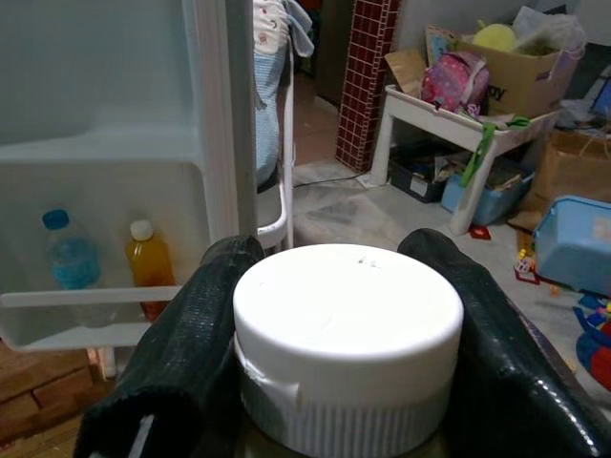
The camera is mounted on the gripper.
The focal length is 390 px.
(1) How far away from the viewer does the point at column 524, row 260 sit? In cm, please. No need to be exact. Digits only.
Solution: 124
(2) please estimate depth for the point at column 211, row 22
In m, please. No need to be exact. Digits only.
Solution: 0.38
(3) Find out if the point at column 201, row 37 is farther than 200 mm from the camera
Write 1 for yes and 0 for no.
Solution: 1
